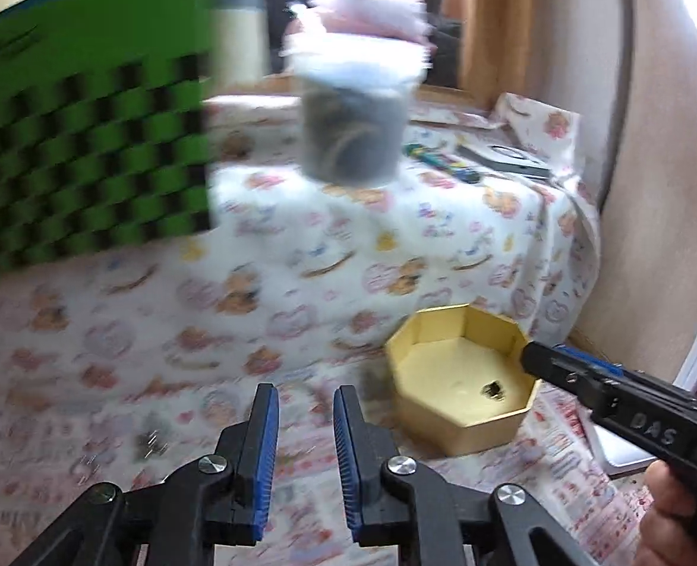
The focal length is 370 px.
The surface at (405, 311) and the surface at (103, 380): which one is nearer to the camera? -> The surface at (103, 380)
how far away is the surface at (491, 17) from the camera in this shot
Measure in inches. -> 13.3 inches
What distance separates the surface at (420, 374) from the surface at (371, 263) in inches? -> 4.0 inches
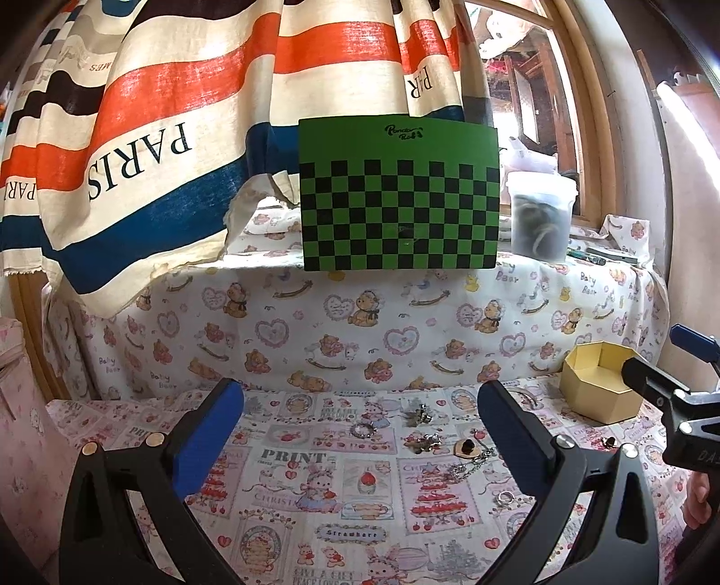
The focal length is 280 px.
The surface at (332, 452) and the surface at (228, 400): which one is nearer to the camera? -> The surface at (228, 400)
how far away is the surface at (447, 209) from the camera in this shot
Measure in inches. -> 8.3 inches
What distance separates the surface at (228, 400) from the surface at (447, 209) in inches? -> 8.1 inches
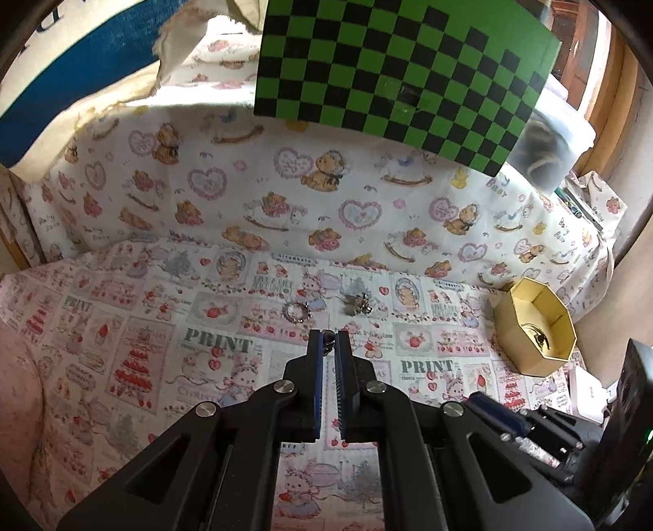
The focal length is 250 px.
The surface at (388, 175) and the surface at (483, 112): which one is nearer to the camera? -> The surface at (483, 112)
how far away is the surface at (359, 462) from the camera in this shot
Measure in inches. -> 5.2 inches
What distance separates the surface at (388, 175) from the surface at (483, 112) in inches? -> 3.5 inches
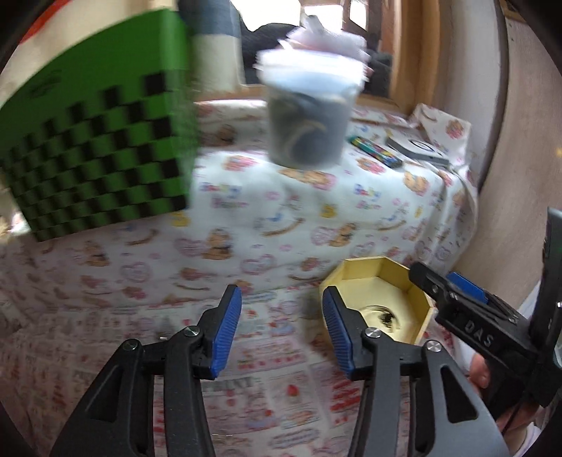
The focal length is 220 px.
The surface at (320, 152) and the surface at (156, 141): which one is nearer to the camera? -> The surface at (156, 141)
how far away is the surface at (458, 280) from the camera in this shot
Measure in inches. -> 6.6 inches
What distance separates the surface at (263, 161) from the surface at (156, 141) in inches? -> 4.1 inches
